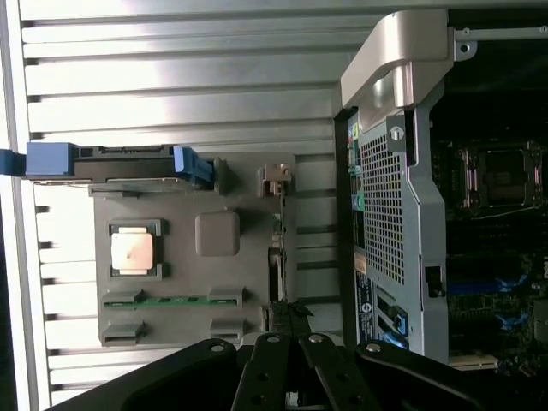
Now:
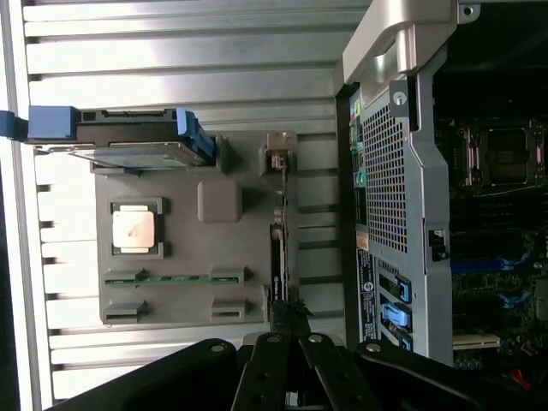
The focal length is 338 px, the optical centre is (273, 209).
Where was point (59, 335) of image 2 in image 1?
[58, 355]
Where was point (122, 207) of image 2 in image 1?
[120, 229]
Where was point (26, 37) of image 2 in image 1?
[24, 58]
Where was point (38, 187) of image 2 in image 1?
[36, 208]
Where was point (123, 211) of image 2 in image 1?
[122, 233]
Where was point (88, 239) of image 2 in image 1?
[87, 259]
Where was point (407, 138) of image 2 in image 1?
[404, 172]
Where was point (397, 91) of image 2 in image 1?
[394, 125]
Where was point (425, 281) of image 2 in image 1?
[421, 317]
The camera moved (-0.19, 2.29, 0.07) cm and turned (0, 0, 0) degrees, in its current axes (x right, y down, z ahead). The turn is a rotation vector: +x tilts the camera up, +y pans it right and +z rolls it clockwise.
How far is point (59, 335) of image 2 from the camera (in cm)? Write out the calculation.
Same point in image 1: (58, 355)
Lens distortion: small
With the camera's turn undone = (58, 355) rotated by (0, 0, 0) degrees = (58, 355)
Disparity in y = 355 - 335 = 20 px
Pixels from centre = 355 - 209 = 146 px
Depth = (focal length · move down - pixels from centre · move ahead) / disparity = (338 · 2.29 - 146 · 0.07) / 20 = (774.02 - 10.22) / 20 = 763.8 / 20 = 38.2 cm
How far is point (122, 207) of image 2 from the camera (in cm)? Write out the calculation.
Same point in image 1: (120, 229)
Lens distortion: small
With the camera's turn undone = (120, 229) rotated by (0, 0, 0) degrees = (120, 229)
Disparity in y = 229 - 207 = 22 px
Pixels from centre = 229 - 209 = 20 px
Depth = (focal length · move down - pixels from centre · move ahead) / disparity = (338 · 2.29 - 20 · 0.07) / 22 = (774.02 - 1.4) / 22 = 772.62 / 22 = 35.1 cm
